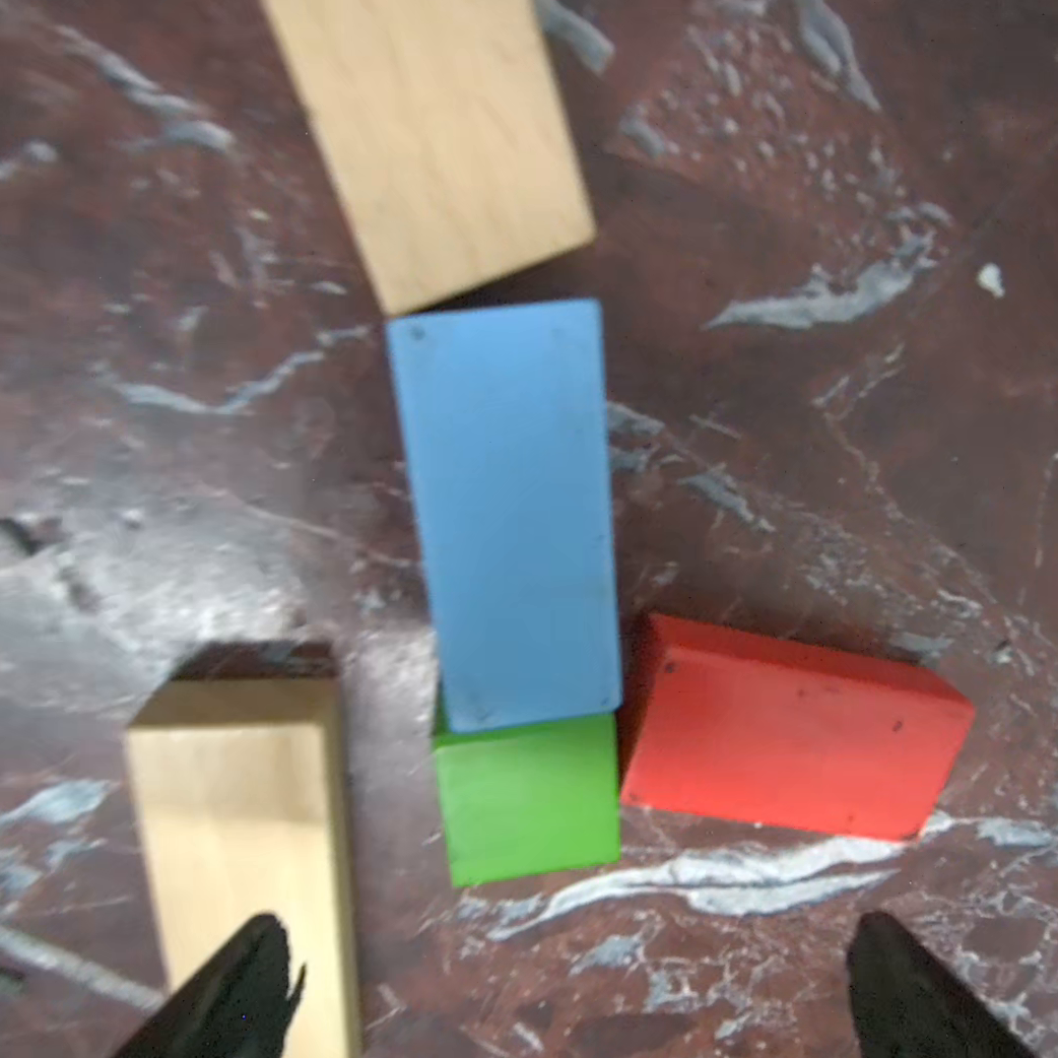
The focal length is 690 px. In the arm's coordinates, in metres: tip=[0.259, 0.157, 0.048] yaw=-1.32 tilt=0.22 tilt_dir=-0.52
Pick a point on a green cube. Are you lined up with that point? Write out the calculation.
Green cube: pixel (525, 781)
Going straight down, the gripper lands at: (549, 821)
Gap right in the picture ≈ -0.004 m
Gap up in the picture ≈ 0.008 m
Picture right, in the arm's axes = (cos(yaw), sin(yaw)) = (cos(-1.32), sin(-1.32)) = (0.248, -0.969)
Picture up, in the arm's axes = (-sin(yaw), cos(yaw)) = (0.969, 0.248)
Move = gap right · picture right + gap up · picture up = -0.004 · (0.248, -0.969) + 0.008 · (0.969, 0.248) = (0.007, 0.006) m
New position = tip + move = (0.259, 0.157) + (0.007, 0.006) = (0.266, 0.163) m
Distance to move = √(0.007² + 0.006²) = 0.009 m
Lined up (within 0.02 m)? 0.009 < 0.02, so yes
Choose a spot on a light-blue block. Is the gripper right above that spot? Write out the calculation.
Light-blue block: pixel (498, 375)
Going straight down, the gripper lands at: (549, 821)
Gap right in the picture ≈ -0.007 m
Gap up in the picture ≈ 0.071 m
Picture right, in the arm's axes = (cos(yaw), sin(yaw)) = (cos(-1.32), sin(-1.32)) = (0.248, -0.969)
Picture up, in the arm's axes = (-sin(yaw), cos(yaw)) = (0.969, 0.248)
Move = gap right · picture right + gap up · picture up = -0.007 · (0.248, -0.969) + 0.071 · (0.969, 0.248) = (0.067, 0.024) m
New position = tip + move = (0.259, 0.157) + (0.067, 0.024) = (0.326, 0.181) m
Distance to move = √(0.067² + 0.024²) = 0.071 m
Lined up (within 0.02 m)? 0.071 ≥ 0.02, so no
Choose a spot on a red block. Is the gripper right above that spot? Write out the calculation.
Red block: pixel (769, 730)
Going straight down, the gripper lands at: (549, 821)
Gap right in the picture ≈ 0.039 m
Gap up in the picture ≈ 0.015 m
Picture right, in the arm's axes = (cos(yaw), sin(yaw)) = (cos(-1.32), sin(-1.32)) = (0.248, -0.969)
Picture up, in the arm's axes = (-sin(yaw), cos(yaw)) = (0.969, 0.248)
Move = gap right · picture right + gap up · picture up = 0.039 · (0.248, -0.969) + 0.015 · (0.969, 0.248) = (0.024, -0.034) m
New position = tip + move = (0.259, 0.157) + (0.024, -0.034) = (0.283, 0.123) m
Distance to move = √(0.024² + (-0.034)²) = 0.042 m
Lined up (within 0.02 m)? 0.042 ≥ 0.02, so no
